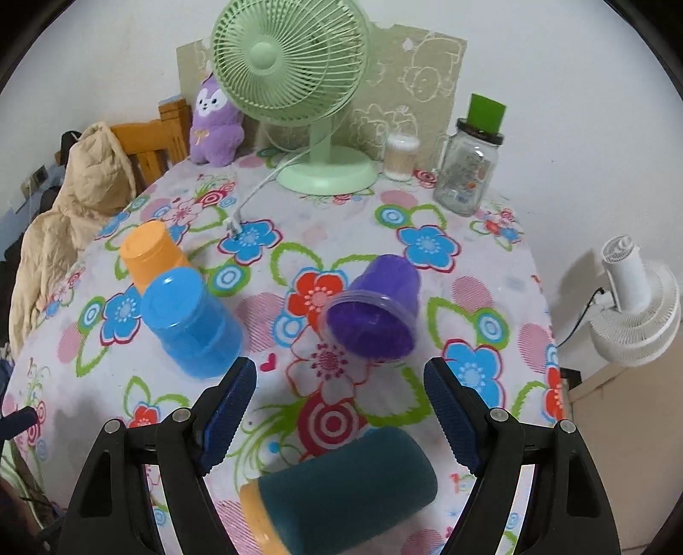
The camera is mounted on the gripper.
**In three-dimensional space, how far apart are the spot at pixel (455, 328) and the spot at pixel (511, 306)? Roughly is fine. Don't use digits.**
Nine centimetres.

**Let me know the depth of the spot at pixel (511, 306). Roughly is fine. Don't use digits.**
Twenty-six centimetres.

**Can you tell if the spot at pixel (302, 293) is closer to the camera than the spot at pixel (153, 481)?**
No.

**Which has more distance from the camera: the spot at pixel (455, 328) or the spot at pixel (235, 140)?**
The spot at pixel (235, 140).

**Guess how far the spot at pixel (162, 367) is from the lens. Roughly is fine. Don't use digits.**
Twenty centimetres.

**For this image, determine the depth of the spot at pixel (120, 344). Roughly is fine. Don't use digits.**
Twenty centimetres.

**What's the spatial distance between the spot at pixel (162, 367) and the spot at pixel (302, 293)? Roughly is fine. Don't use digits.**
Sixteen centimetres.

